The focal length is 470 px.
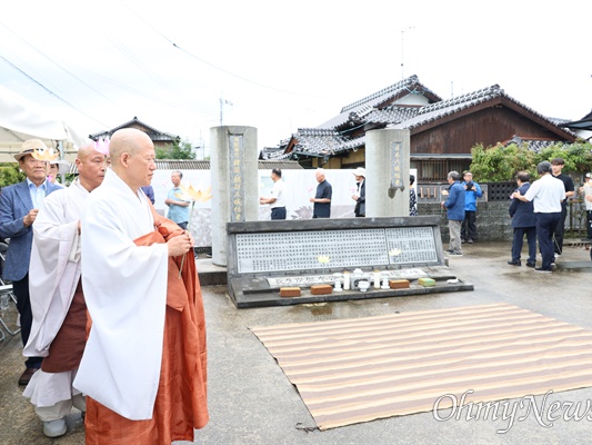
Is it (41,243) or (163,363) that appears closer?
(163,363)

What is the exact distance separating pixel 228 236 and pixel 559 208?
18.6ft

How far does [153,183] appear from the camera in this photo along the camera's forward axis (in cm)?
1079

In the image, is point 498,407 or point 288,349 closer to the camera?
point 498,407

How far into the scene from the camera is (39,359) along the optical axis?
146 inches

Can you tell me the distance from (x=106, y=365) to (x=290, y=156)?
22.4 metres

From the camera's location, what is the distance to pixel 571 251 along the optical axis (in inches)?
420

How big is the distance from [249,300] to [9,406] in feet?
10.3

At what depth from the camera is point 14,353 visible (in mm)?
4596

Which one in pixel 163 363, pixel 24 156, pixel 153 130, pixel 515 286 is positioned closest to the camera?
pixel 163 363

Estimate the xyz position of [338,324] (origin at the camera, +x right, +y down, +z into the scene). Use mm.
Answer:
(486, 1172, 5378)

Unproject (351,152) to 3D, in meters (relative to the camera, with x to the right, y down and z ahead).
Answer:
(2.31, -2.89, 19.39)

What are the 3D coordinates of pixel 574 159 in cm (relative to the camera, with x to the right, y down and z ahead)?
(812, -183, 1368)

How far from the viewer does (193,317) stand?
2518 mm

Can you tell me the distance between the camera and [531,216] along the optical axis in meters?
8.68

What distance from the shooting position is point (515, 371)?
3929 millimetres

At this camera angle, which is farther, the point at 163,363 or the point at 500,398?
the point at 500,398

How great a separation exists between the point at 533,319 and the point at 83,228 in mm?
5083

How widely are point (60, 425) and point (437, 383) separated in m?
2.74

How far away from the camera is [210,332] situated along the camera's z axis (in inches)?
205

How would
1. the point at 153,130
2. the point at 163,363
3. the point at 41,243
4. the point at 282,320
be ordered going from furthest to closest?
the point at 153,130
the point at 282,320
the point at 41,243
the point at 163,363

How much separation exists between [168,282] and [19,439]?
166 cm

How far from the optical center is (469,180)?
39.3 ft
